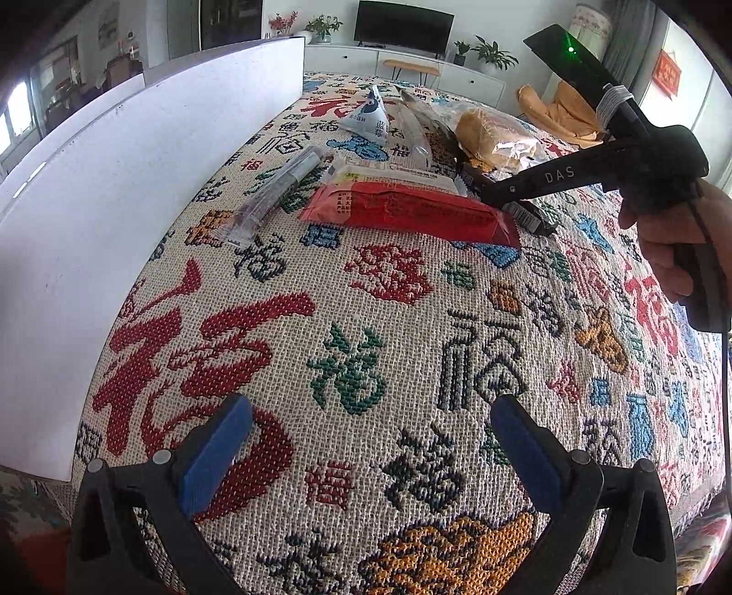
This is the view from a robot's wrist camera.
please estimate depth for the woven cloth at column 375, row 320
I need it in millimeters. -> The depth is 137 millimeters.
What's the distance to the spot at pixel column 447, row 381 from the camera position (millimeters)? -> Close to 125 millimeters.
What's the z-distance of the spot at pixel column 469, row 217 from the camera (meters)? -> Maybe 0.146 meters.
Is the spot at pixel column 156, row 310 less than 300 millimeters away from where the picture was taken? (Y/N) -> Y
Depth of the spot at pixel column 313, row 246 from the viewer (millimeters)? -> Close to 156 millimeters.
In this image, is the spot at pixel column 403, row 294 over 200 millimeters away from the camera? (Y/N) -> N
